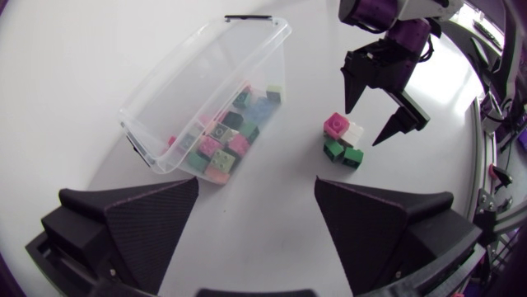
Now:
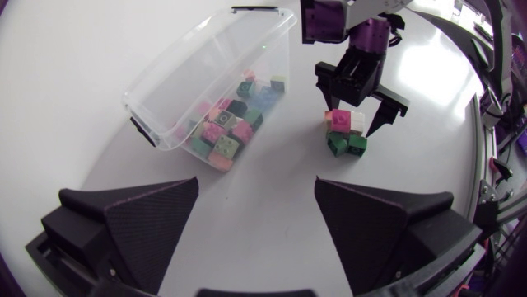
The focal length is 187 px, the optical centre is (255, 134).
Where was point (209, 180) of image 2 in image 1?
[207, 192]
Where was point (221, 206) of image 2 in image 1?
[219, 219]
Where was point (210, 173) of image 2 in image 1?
[207, 186]
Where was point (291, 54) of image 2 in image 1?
[286, 63]
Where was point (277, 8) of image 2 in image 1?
[270, 17]
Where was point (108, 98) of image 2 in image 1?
[104, 109]
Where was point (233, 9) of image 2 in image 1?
[226, 18]
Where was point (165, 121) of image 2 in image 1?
[160, 134]
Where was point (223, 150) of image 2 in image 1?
[219, 165]
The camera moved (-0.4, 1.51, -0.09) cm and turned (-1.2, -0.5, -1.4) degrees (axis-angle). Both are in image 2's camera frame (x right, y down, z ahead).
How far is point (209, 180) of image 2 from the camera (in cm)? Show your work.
Same point in image 1: (207, 192)
Lens distortion: small
With the camera's turn undone = (207, 192) rotated by (1.2, 0.5, 1.4) degrees = (208, 186)
Parallax in y = 186 - 180 = 6 px, too small to triangulate
Depth ≈ 33.5 cm
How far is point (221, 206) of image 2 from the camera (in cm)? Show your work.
Same point in image 1: (219, 219)
Lens distortion: too large to triangulate
Depth ≈ 30.4 cm
